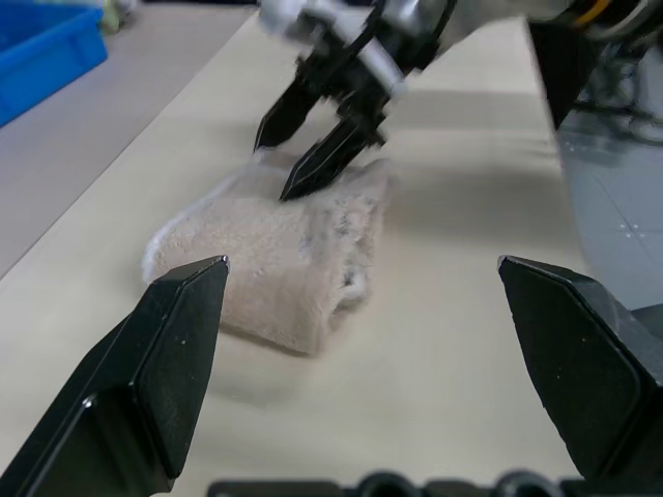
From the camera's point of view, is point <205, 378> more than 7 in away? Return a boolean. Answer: False
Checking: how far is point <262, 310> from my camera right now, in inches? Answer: 8.4
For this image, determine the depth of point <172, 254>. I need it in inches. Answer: 9.3
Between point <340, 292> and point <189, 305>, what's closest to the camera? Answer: point <189, 305>
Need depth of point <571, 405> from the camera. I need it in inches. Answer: 2.9
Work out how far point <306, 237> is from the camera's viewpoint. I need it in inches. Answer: 9.2
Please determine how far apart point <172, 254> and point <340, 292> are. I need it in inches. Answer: 4.0
